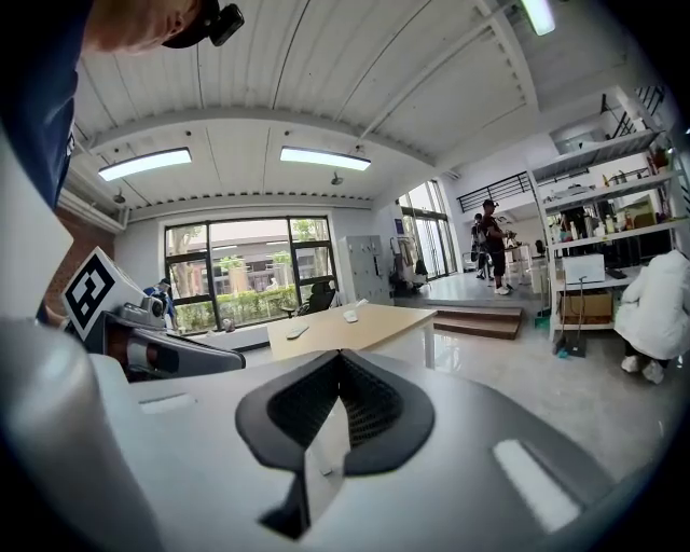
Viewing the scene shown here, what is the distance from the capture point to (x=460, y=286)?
3359mm

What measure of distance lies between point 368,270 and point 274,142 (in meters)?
2.62

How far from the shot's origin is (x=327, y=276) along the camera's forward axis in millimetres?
3583

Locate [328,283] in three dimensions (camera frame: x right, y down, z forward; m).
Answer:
(-0.175, 0.176, 2.153)

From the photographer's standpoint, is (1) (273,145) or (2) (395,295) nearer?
(1) (273,145)

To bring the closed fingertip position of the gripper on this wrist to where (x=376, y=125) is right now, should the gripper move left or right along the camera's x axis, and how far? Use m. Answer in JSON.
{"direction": "right", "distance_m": 0.445}

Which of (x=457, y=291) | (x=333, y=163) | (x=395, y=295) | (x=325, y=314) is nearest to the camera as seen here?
(x=325, y=314)

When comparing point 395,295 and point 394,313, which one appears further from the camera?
point 395,295

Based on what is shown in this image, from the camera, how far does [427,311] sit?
0.98 m

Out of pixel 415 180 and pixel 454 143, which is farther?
pixel 415 180

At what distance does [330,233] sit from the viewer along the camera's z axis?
3630mm

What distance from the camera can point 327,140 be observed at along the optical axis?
1.76 metres

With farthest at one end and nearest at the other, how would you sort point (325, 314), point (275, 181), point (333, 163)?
point (275, 181) → point (333, 163) → point (325, 314)

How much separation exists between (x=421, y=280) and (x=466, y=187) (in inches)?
166.64

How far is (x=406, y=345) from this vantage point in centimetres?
193.7

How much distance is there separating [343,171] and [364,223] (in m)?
1.53

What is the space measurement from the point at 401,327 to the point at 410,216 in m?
4.89

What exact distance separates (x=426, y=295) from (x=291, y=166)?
3595 millimetres

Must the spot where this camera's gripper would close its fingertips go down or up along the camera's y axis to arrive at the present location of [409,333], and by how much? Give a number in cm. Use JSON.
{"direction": "down", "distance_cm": 29.7}

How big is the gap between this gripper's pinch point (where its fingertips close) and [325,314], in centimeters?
140.3

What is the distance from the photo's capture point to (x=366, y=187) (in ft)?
10.50

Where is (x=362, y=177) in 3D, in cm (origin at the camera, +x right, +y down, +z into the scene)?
(40.2, -173.5, 278.8)

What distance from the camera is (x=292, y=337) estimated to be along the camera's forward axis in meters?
0.93

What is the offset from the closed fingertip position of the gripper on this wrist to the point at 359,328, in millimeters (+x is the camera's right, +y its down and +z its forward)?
(115, 296, 824)

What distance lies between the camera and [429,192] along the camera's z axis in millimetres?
5387

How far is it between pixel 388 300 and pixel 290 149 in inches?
123.57

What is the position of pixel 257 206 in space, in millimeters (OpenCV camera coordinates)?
(-1583, -1193, 2743)
